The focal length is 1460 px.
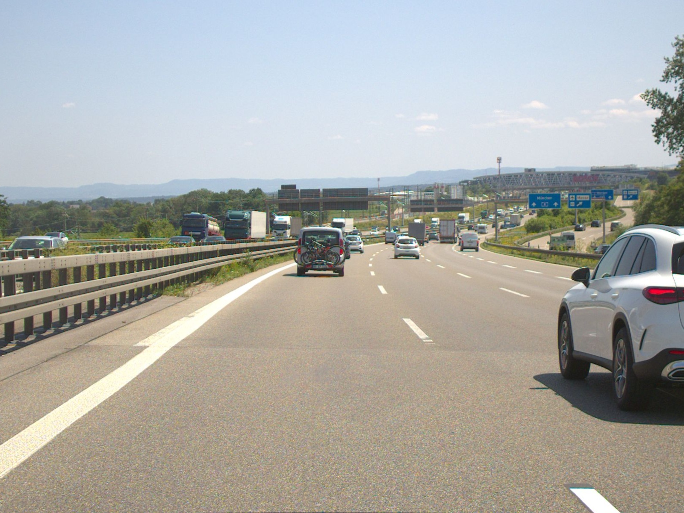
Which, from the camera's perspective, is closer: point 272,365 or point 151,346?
point 272,365

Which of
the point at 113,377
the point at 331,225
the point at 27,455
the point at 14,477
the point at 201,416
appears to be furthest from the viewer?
the point at 331,225

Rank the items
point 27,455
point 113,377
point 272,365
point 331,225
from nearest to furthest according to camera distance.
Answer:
point 27,455
point 113,377
point 272,365
point 331,225

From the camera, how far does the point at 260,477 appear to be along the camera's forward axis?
9.11 meters

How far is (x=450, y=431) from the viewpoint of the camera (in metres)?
11.3

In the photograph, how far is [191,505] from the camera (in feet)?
27.0

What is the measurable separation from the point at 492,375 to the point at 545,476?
261 inches

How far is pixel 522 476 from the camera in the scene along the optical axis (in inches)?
368

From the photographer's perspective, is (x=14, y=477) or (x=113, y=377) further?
(x=113, y=377)

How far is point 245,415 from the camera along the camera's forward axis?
1221cm

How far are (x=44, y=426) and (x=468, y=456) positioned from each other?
3.43 meters

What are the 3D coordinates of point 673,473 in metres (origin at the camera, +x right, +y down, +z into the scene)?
(2.17, 1.41, 9.61)

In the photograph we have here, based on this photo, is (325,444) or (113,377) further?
(113,377)

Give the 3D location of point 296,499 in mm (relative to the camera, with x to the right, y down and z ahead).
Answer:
(-259, 1378, 8354)

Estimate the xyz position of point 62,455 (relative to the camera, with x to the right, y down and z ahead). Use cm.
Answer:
(-191, 135, 1000)

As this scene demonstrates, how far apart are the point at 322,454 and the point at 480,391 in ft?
14.8

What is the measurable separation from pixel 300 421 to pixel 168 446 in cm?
177

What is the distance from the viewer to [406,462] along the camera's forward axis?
384 inches

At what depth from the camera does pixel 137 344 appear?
19282 mm

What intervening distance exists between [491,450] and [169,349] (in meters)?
8.81

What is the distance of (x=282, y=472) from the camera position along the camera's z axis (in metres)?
9.40

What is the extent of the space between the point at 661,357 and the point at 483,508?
4.21 m

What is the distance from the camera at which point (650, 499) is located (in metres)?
8.58
